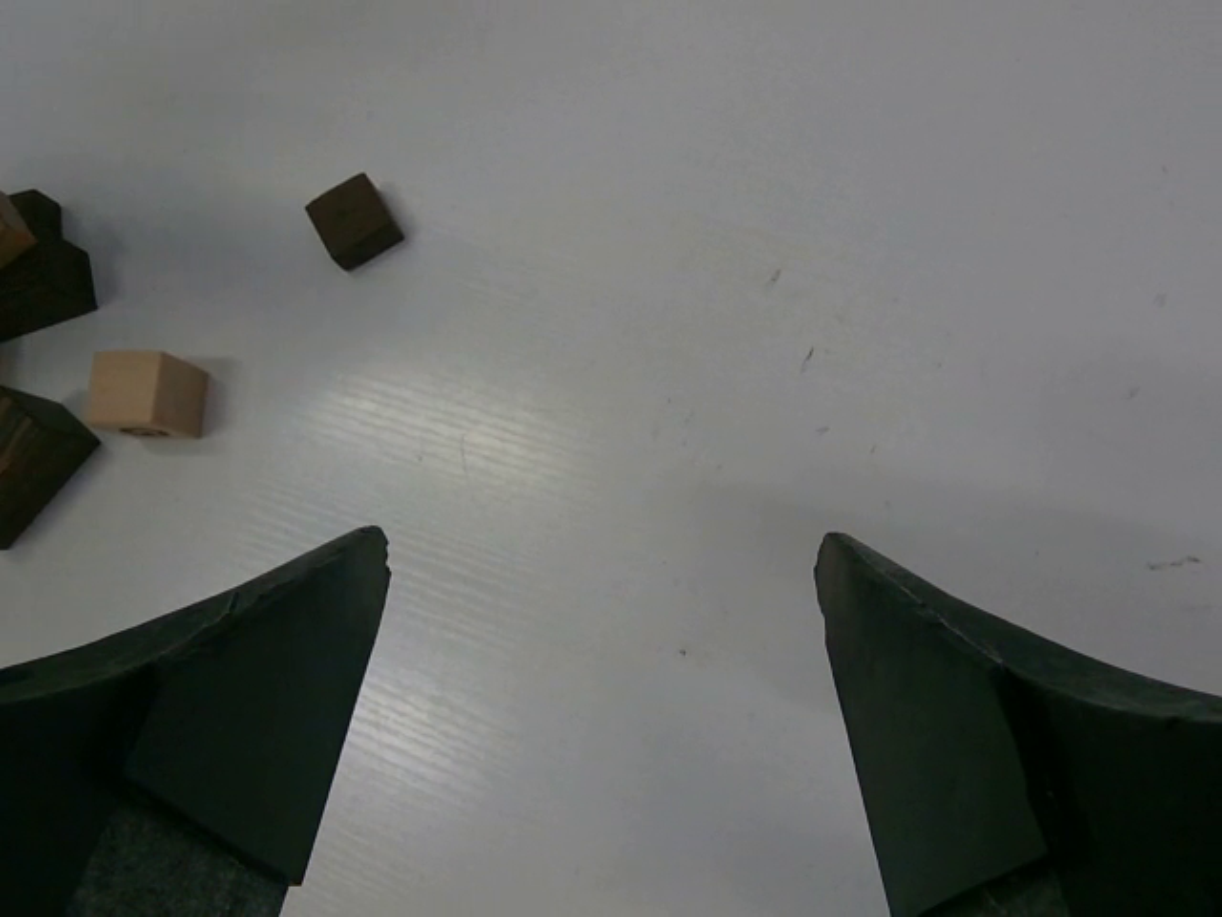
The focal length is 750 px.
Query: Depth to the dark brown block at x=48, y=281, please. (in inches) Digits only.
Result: 12.0
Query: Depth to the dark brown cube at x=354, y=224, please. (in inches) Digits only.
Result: 12.0
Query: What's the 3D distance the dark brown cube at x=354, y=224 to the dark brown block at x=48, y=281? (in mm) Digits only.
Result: 129
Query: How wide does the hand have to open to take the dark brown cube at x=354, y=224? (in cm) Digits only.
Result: 2.9
